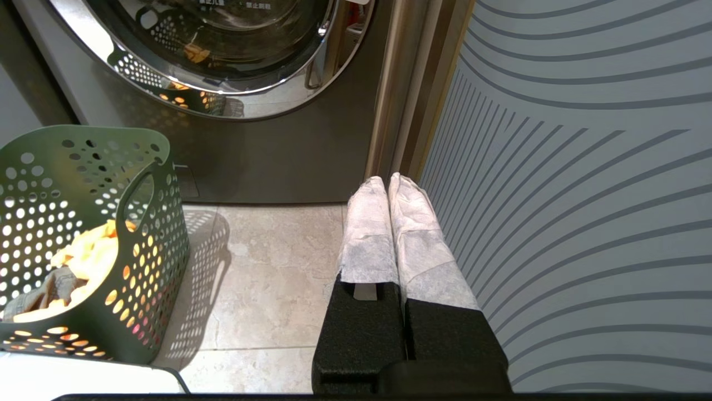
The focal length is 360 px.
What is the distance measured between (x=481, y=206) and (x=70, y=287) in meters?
0.729

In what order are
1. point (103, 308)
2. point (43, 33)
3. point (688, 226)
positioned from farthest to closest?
point (43, 33), point (103, 308), point (688, 226)

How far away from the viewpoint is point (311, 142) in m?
0.807

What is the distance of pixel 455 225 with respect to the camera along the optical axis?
0.347 meters

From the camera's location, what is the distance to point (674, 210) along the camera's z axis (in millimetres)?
177

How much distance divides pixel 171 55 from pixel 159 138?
15.4cm

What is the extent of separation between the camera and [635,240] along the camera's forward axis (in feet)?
0.643

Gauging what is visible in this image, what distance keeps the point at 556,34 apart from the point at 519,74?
0.036 meters

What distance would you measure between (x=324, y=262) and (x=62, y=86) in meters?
0.645

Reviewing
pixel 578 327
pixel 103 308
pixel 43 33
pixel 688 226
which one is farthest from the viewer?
pixel 43 33

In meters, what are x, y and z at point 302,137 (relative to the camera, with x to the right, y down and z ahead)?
(-0.116, -0.137, 0.794)

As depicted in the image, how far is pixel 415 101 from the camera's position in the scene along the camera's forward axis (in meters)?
0.313

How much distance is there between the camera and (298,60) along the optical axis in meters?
0.670

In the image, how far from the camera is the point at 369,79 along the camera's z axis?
0.715m

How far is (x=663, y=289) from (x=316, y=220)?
0.805 meters

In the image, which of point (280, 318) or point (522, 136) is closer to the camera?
point (522, 136)

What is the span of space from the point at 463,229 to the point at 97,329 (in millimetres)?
507

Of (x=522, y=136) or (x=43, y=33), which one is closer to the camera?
(x=522, y=136)

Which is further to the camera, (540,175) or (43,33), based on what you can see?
(43,33)

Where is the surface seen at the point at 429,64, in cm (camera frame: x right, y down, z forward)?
(6.0, -10.9, 29.0)

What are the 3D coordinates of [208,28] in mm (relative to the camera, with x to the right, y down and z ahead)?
(-253, -296, 625)

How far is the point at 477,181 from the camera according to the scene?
308 mm

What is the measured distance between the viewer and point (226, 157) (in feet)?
2.693
